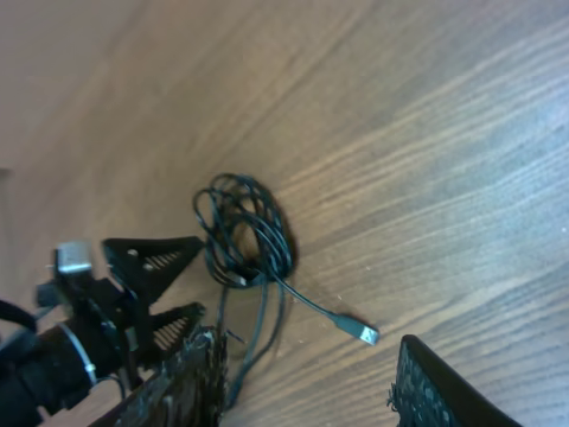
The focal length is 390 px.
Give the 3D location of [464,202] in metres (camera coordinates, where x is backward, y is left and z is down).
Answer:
(-0.295, -0.143, -0.009)

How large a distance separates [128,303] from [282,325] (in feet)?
0.550

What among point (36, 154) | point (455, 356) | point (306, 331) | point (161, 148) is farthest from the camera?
point (36, 154)

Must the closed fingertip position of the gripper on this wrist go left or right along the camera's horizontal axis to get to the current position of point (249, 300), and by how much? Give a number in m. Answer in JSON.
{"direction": "left", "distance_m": 0.046}

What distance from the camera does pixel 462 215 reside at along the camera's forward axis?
0.969ft

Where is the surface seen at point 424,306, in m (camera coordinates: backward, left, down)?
(-0.314, -0.118, 0.078)

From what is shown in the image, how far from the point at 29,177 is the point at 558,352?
0.973m

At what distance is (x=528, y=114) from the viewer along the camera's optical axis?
0.875ft

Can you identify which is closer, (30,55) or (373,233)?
(373,233)

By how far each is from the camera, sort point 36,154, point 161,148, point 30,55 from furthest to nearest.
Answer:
point 36,154 > point 30,55 > point 161,148

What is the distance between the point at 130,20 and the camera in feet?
2.010

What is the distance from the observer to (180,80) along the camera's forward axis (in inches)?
20.89

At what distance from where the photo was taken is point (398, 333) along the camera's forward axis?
0.328 m

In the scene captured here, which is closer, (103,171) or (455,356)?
(455,356)

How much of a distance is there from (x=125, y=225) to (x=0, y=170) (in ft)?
1.755

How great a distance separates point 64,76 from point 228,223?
0.475m

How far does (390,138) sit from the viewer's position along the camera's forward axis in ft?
1.102

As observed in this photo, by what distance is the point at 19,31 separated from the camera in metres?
0.596

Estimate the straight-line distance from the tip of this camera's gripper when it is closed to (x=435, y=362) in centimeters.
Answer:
3.1

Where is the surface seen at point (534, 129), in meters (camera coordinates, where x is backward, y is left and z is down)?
(-0.264, -0.182, -0.061)

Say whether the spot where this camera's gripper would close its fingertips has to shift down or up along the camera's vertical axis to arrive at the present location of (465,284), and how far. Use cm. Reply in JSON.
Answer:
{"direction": "down", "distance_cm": 2.2}

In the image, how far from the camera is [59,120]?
770mm

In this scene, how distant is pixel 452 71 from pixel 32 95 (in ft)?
2.388

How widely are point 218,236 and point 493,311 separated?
0.299 m

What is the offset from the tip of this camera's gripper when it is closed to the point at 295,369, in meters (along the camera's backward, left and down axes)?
(-0.304, -0.005, 0.127)

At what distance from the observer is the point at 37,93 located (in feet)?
2.364

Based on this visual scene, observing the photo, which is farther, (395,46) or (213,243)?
(213,243)
